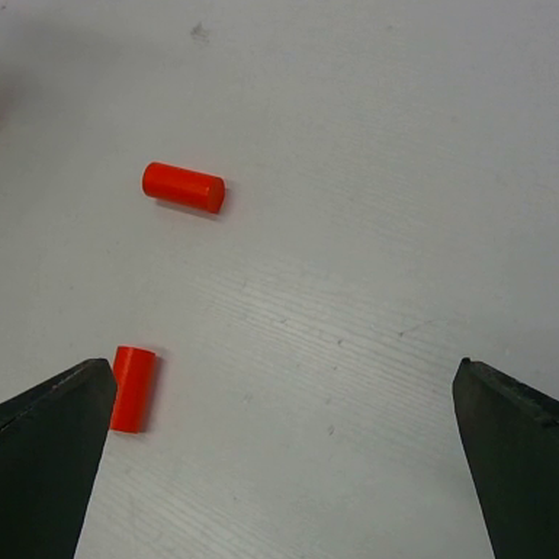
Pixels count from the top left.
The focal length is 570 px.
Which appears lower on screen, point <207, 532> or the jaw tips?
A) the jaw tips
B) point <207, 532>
B
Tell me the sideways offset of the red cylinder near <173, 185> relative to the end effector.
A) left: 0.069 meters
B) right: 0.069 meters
A
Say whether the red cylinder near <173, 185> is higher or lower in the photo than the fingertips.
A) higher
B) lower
A
